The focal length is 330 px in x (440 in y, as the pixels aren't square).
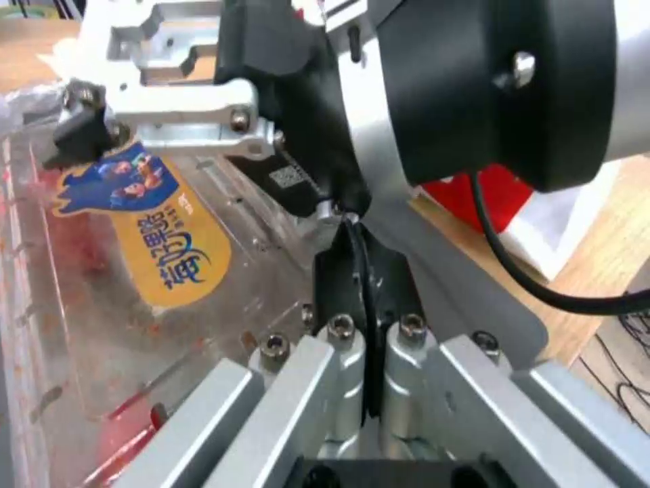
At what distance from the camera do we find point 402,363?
0.09 metres

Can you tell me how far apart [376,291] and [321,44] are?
6.2cm

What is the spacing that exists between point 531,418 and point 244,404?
6.1 centimetres

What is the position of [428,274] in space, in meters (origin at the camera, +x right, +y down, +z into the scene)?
(0.072, 0.015, 0.226)

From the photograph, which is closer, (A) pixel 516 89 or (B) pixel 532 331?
(A) pixel 516 89

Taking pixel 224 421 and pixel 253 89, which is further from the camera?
pixel 253 89

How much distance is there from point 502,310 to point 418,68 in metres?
0.16

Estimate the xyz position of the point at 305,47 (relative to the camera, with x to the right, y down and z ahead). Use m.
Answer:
(-0.005, -0.046, 0.101)

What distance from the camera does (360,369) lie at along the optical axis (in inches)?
3.60

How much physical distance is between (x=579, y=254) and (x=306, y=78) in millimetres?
268

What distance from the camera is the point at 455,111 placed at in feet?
0.31

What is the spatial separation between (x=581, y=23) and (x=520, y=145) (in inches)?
1.02

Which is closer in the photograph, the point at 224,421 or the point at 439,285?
the point at 224,421

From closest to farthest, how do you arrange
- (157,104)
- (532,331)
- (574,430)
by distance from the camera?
(574,430), (157,104), (532,331)

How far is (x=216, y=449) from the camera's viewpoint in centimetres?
6.8

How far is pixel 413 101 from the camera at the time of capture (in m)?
0.10

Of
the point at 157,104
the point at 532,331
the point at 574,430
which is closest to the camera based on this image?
the point at 574,430

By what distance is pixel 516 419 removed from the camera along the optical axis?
0.06 metres

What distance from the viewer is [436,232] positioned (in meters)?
0.26

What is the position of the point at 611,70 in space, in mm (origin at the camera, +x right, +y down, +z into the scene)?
(67, -30, 75)

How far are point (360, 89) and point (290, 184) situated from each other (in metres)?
0.05

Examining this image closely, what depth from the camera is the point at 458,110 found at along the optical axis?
95 mm

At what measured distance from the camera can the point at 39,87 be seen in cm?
28.3
